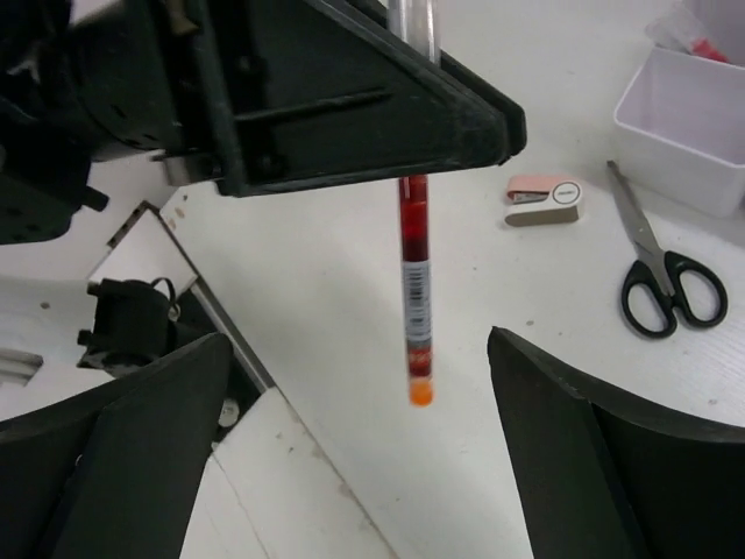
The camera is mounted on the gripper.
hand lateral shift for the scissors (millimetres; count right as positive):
216
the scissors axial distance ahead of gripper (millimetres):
142
